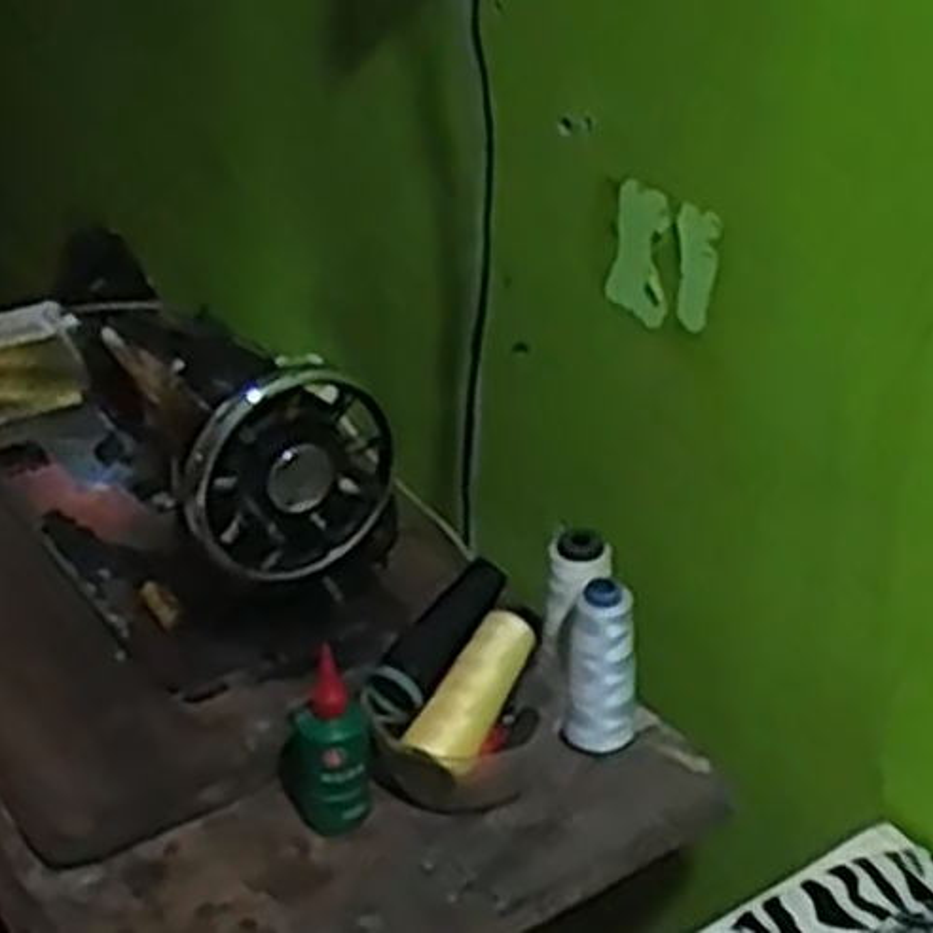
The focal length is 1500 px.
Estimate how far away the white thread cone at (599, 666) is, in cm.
92.2
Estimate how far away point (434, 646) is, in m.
0.90
